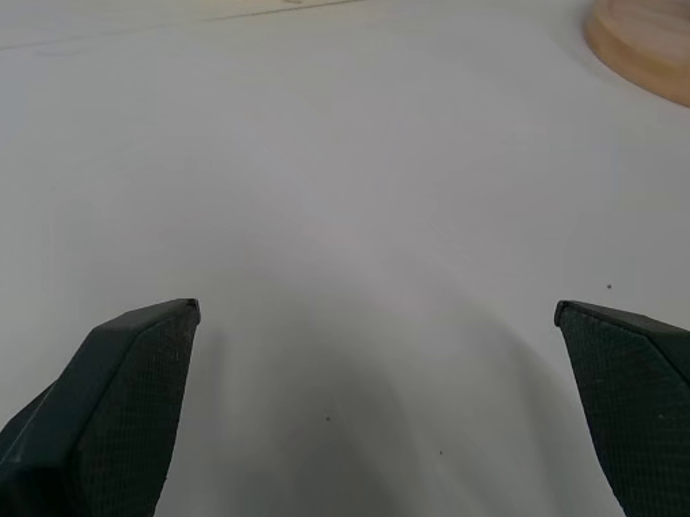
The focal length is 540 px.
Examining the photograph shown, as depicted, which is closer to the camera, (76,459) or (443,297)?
(76,459)

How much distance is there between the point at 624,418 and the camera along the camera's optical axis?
0.261ft

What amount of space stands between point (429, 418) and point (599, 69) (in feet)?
0.684

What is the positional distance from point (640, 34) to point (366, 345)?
221 millimetres

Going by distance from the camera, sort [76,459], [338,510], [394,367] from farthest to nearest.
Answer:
[394,367] → [338,510] → [76,459]

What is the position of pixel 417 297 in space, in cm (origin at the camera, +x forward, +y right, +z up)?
(14.7, 2.0, -1.1)

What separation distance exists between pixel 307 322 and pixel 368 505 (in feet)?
0.159

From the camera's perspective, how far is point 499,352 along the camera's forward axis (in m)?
0.137

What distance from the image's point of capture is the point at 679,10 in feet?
0.911

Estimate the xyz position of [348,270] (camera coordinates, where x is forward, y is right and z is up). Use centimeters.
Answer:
(15.2, 0.1, -0.4)

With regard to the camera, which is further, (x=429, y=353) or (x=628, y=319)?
(x=429, y=353)

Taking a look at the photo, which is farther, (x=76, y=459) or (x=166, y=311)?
(x=166, y=311)

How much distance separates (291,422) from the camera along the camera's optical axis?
0.392ft

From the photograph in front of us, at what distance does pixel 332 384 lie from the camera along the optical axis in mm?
127

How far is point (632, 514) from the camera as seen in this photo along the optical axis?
75 millimetres

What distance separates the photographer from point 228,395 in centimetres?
12.2

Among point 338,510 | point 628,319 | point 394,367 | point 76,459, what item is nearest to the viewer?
point 76,459

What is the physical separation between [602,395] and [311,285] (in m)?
0.081

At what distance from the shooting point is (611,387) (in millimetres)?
84

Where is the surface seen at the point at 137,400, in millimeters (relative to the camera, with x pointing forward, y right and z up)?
(71, -28, -19)

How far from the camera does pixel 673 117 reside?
232 mm
